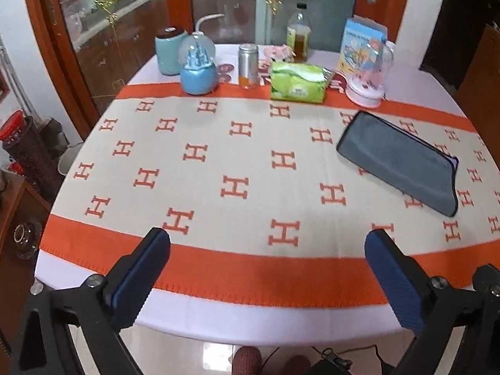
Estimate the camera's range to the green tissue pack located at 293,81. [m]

0.547 meters.

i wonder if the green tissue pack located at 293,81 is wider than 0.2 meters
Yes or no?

No.

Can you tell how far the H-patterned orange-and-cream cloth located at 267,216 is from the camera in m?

0.386 meters.

